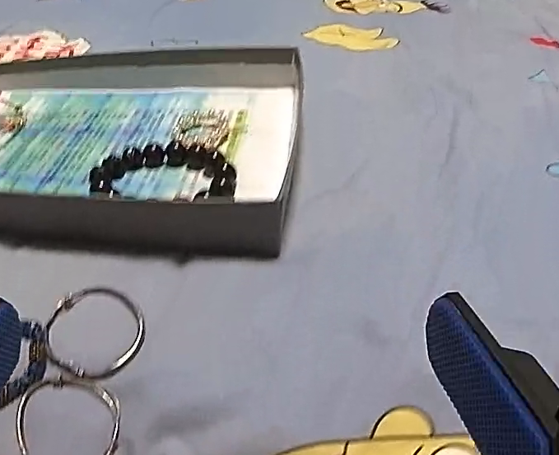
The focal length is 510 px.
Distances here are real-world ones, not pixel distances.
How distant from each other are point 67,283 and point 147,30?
0.385m

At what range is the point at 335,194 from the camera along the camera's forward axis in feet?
0.946

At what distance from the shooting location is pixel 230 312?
0.723 ft

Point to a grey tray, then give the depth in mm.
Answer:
[76, 232], 253 mm

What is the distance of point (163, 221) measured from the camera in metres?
0.241

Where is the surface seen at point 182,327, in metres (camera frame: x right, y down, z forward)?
(-0.041, 0.044, 0.214)

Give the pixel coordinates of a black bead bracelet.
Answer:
[162, 171]

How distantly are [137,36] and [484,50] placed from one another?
37.1 centimetres

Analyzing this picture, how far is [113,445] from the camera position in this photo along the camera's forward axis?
177 millimetres

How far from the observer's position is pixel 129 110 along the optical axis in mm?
374

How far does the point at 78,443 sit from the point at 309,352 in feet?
0.327

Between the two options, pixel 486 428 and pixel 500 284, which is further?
pixel 500 284

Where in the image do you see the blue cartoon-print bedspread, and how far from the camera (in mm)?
(472, 199), 279 mm

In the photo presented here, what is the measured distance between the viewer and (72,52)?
1.579 ft

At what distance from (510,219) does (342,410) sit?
0.494 ft

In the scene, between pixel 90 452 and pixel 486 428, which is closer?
pixel 486 428

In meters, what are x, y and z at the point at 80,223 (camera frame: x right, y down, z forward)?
(-0.102, 0.000, 0.248)

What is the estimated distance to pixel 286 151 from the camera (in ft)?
1.056

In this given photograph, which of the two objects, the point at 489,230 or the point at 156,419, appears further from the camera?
the point at 489,230

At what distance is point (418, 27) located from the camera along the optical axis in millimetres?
511
